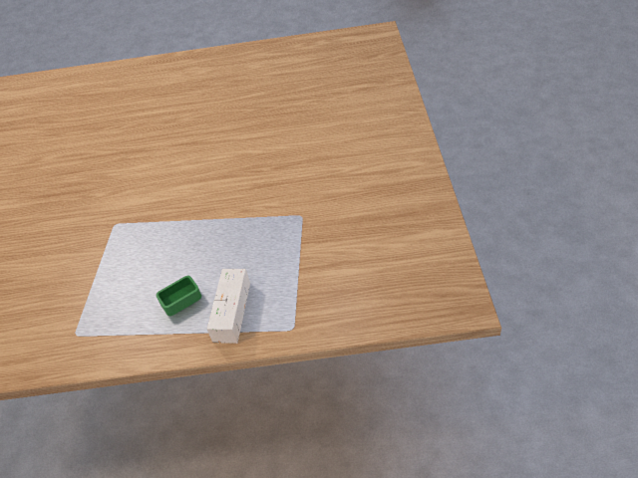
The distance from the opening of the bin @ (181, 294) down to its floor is 0.024 m.
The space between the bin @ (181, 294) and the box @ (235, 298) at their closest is 0.046 m.
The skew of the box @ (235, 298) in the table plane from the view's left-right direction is 85°.
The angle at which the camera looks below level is 48°.
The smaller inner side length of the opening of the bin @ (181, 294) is 0.040 m.
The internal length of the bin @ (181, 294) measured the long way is 0.069 m.
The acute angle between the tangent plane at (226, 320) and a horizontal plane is 0°.
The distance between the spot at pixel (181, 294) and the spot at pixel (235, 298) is 0.141 m.
